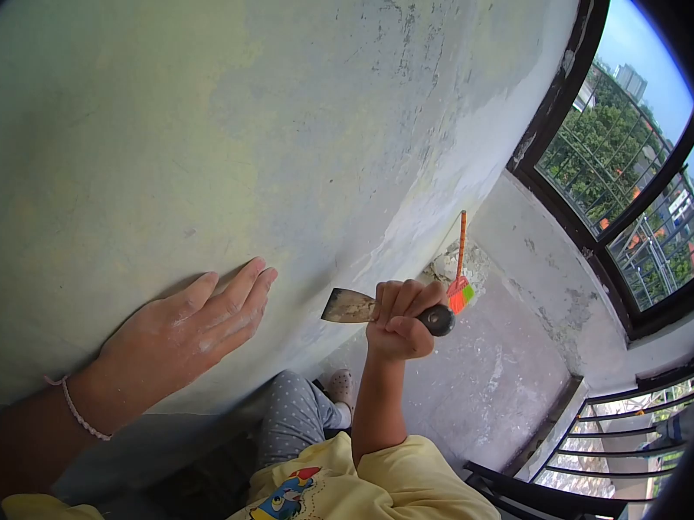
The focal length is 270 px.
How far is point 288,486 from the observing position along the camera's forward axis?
267mm

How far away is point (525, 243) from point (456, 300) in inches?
18.99

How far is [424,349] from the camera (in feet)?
0.849

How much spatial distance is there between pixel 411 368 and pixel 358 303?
3.151 feet

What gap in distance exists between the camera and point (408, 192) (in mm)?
348

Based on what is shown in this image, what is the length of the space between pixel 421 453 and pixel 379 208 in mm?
357

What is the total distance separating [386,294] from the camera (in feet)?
0.977

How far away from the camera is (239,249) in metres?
0.188

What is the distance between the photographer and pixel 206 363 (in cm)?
17.8

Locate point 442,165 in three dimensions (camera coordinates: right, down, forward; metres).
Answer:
(0.146, -0.141, 0.365)

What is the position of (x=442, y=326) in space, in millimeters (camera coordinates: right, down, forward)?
(100, 67, 257)

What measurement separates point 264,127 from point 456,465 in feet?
4.686

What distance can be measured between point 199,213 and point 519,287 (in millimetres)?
1633

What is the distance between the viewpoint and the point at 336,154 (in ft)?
0.609

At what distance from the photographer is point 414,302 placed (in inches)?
10.92

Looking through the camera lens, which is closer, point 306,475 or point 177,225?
point 177,225

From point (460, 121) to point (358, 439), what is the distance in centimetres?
48.3

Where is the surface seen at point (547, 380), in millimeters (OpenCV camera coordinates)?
(1180, 665, 1090)

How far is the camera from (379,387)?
309 mm
